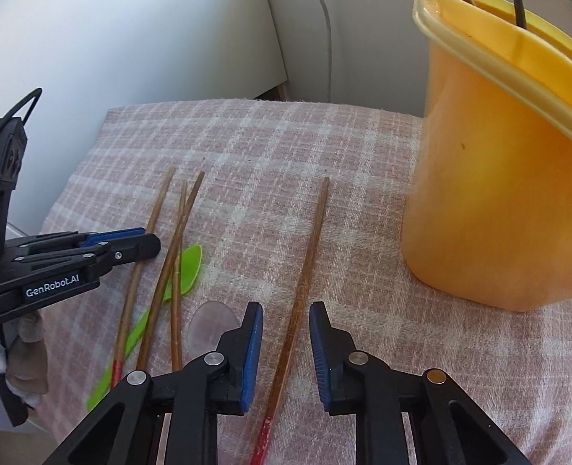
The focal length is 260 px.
**Which lies at the greater depth: the spot at pixel (421,419) or the spot at pixel (199,336)?**
The spot at pixel (199,336).

**How far is the spot at pixel (199,336) from the spot at pixel (304,234)?**
92mm.

**Find the distance between the spot at pixel (452,284) and the spot at pixel (421,419).**
81mm.

**how far away is the spot at pixel (374,317) from the spot at pixel (81,351)**
233mm.

**does the spot at pixel (374,317) sit closer to the lens than the spot at pixel (304,234) does
Reply YES or NO.**
YES.

